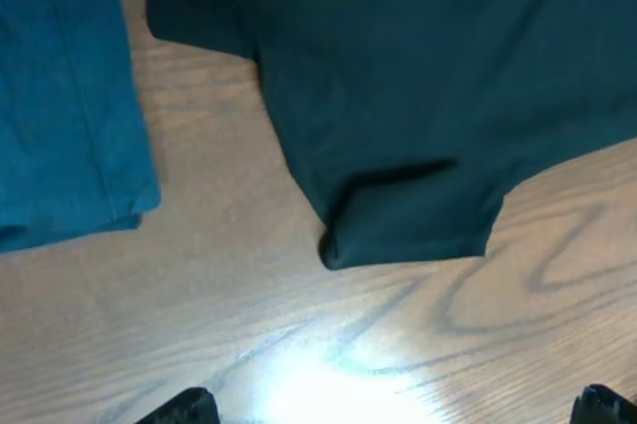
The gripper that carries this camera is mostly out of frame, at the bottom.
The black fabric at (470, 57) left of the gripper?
No.
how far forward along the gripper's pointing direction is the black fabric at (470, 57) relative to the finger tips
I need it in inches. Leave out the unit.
16.7
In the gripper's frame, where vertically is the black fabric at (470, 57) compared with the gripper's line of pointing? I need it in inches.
0.1 up
